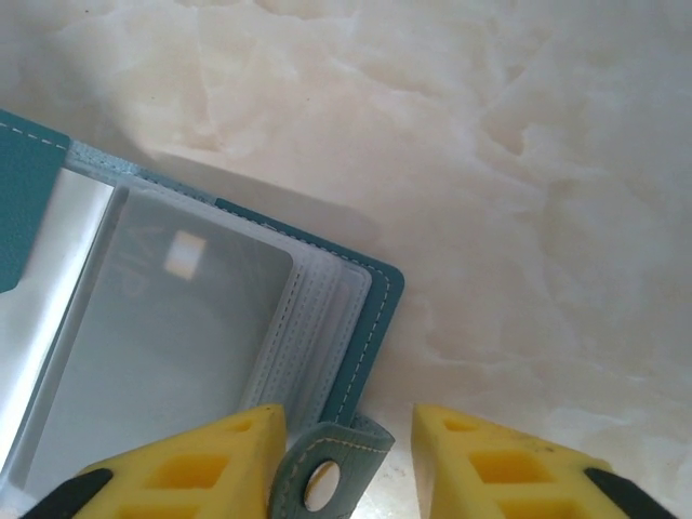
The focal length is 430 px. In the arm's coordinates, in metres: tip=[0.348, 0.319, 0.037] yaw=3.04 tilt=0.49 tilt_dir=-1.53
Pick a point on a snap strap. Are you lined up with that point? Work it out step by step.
Snap strap: at (325, 476)
Going straight down, the gripper lands at: (349, 424)
Error right in the picture: about -0.004 m
Error up in the picture: about -0.009 m
Picture right, in the arm's axes = (cos(yaw), sin(yaw)) = (cos(3.04), sin(3.04)) = (-0.995, 0.101)
Picture up, in the arm's axes = (-sin(yaw), cos(yaw)) = (-0.101, -0.995)
Move = error right * picture right + error up * picture up = -0.004 * (-0.995, 0.101) + (-0.009) * (-0.101, -0.995) = (0.005, 0.009) m
Goal = tip + move = (0.348, 0.319) + (0.005, 0.009) = (0.353, 0.328) m
Distance to move = sqrt(0.005^2 + 0.009^2) = 0.010 m
Lined up (within 0.02 m)? 0.010 < 0.02, so yes
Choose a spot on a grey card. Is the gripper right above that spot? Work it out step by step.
Grey card: at (162, 346)
Going straight down, the gripper lands at: (349, 424)
Error right in the picture: about -0.047 m
Error up in the picture: about 0.015 m
Picture right, in the arm's axes = (cos(yaw), sin(yaw)) = (cos(3.04), sin(3.04)) = (-0.995, 0.101)
Picture up, in the arm's axes = (-sin(yaw), cos(yaw)) = (-0.101, -0.995)
Move = error right * picture right + error up * picture up = -0.047 * (-0.995, 0.101) + 0.015 * (-0.101, -0.995) = (0.045, -0.020) m
Goal = tip + move = (0.348, 0.319) + (0.045, -0.020) = (0.393, 0.299) m
Distance to move = sqrt(0.045^2 + (-0.020)^2) = 0.049 m
Lined up (within 0.02 m)? 0.049 >= 0.02, so no
